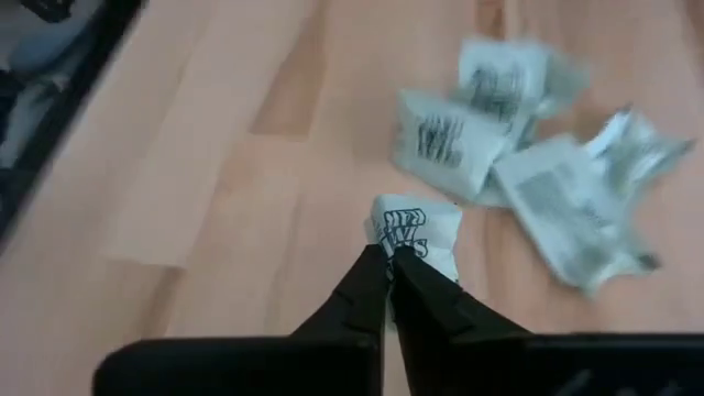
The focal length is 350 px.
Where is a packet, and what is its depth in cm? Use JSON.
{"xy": [565, 204], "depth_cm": 13.7}
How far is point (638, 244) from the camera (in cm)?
13.0
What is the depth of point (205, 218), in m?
0.156
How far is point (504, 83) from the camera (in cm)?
13.4
